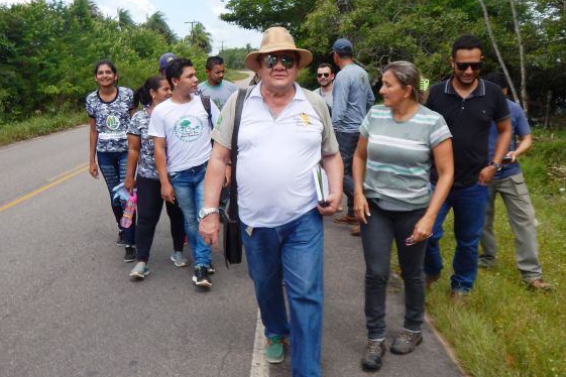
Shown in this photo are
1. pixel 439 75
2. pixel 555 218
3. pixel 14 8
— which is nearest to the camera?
pixel 555 218

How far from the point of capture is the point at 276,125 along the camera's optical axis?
2.88 m

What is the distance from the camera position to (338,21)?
663 inches

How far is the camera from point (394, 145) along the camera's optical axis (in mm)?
3261

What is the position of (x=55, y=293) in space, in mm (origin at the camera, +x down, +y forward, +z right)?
(923, 4508, -1998)

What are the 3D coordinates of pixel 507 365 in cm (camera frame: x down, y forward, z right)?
(109, 323, 139)

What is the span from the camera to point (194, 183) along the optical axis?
456 cm

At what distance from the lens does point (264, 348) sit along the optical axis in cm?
367

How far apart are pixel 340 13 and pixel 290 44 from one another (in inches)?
594

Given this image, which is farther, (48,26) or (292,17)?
(292,17)

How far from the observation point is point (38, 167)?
10.8m

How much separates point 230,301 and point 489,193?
8.32 ft

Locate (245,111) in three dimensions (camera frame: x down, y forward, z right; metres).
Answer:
(-0.46, 2.97, -0.22)

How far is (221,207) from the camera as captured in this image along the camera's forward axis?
3.45 meters

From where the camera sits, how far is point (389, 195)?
3294 mm

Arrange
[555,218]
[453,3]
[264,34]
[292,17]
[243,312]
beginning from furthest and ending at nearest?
1. [292,17]
2. [453,3]
3. [555,218]
4. [243,312]
5. [264,34]

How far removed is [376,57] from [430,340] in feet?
43.8

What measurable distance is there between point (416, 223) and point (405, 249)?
0.65ft

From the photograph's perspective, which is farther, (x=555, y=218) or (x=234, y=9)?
(x=234, y=9)

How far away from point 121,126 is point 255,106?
2933mm

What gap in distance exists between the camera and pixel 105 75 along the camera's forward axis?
17.3 feet

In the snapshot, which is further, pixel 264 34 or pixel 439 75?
pixel 439 75

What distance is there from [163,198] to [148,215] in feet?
1.02
